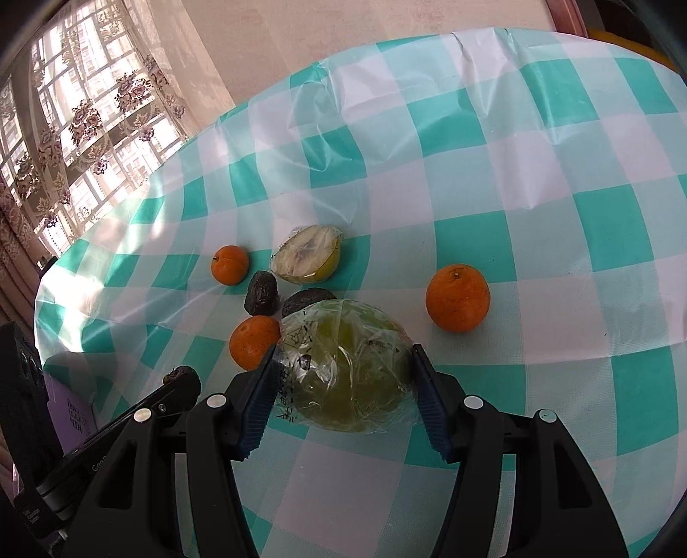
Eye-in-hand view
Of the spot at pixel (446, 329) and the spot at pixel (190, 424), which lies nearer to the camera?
spot at pixel (190, 424)

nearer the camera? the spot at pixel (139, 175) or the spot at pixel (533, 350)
spot at pixel (533, 350)

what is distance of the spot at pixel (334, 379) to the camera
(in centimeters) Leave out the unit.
9

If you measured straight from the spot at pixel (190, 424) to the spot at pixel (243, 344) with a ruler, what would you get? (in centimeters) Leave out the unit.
10

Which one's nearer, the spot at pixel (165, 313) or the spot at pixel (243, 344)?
spot at pixel (243, 344)

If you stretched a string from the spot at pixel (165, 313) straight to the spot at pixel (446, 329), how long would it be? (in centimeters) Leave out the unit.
31

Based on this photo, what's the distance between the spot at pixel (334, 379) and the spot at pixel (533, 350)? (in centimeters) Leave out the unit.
11

